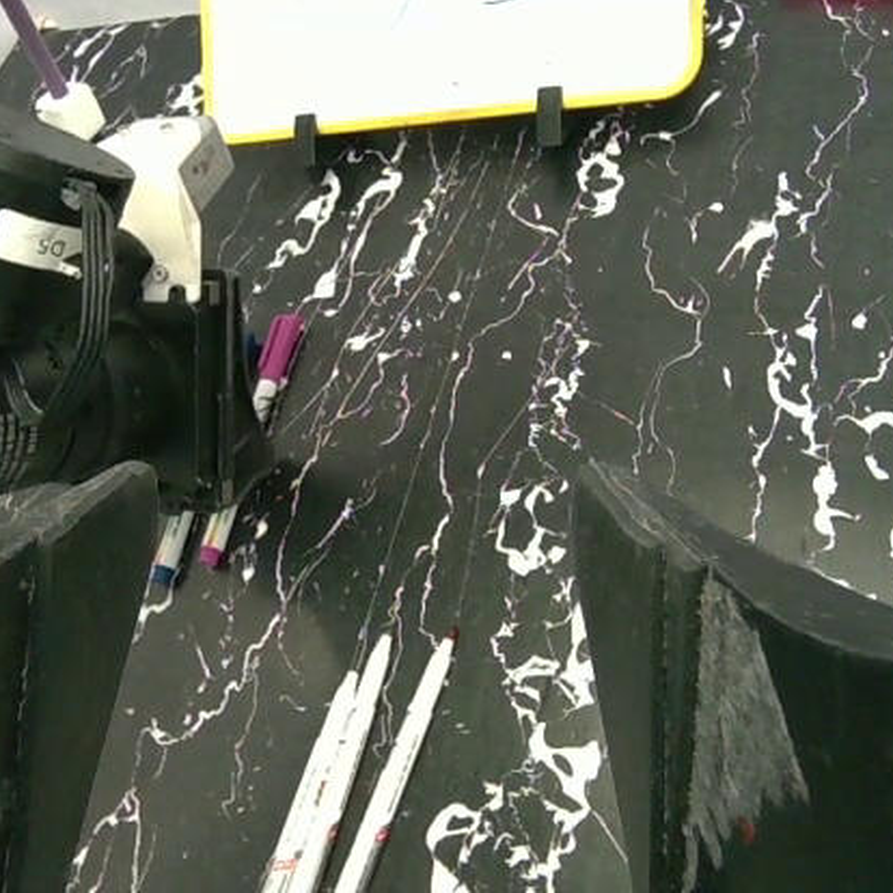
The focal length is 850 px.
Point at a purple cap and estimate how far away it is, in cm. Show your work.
Pixel: (285, 333)
Opposite edges: (269, 378), (292, 316)
Apparent size = √((292 - 269)² + (378 - 316)²) = 66 px
Actual size ≈ 3.7 cm
Distance from the camera = focal length × actual size / apparent size = 850 × 3.7 / 66 = 47.7 cm
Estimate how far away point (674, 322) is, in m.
0.390
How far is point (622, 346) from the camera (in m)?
0.394
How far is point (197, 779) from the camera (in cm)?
36.3
